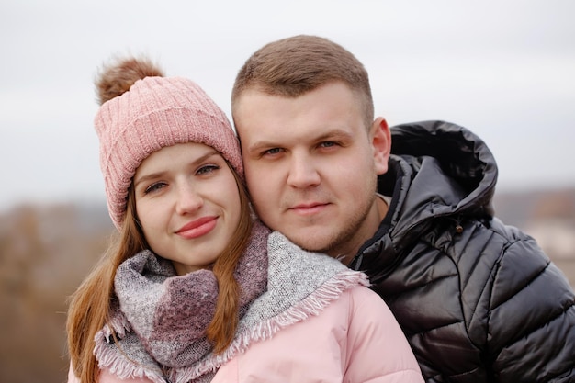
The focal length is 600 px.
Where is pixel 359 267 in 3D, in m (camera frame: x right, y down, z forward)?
(0.31, 0.33, 2.62)

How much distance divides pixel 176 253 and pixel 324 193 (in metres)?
0.67

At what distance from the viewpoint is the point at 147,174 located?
246 centimetres

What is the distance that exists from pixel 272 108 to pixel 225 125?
226mm

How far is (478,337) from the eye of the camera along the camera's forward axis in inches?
93.0

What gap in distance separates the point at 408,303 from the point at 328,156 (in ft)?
2.32

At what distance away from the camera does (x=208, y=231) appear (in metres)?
2.45

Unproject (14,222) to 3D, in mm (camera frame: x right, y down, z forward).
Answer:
(-7319, 836, 16203)

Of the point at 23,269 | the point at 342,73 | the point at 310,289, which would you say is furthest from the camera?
the point at 23,269

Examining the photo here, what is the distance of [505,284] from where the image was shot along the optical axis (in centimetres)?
243

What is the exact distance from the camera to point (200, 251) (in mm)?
2455

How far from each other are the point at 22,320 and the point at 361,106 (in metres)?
15.0

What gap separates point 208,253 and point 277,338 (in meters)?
0.50

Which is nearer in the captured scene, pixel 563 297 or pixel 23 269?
pixel 563 297

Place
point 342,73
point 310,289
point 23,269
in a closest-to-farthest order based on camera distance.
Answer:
point 310,289, point 342,73, point 23,269

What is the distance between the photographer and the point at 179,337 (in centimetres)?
226

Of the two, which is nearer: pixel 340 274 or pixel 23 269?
pixel 340 274

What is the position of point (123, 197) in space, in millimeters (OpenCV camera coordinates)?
(-706, 28, 2604)

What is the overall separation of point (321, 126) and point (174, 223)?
2.37 ft

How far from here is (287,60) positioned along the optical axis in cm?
260

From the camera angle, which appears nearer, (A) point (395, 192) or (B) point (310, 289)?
(B) point (310, 289)

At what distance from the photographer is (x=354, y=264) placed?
104 inches

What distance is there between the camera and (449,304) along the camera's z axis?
96.0 inches
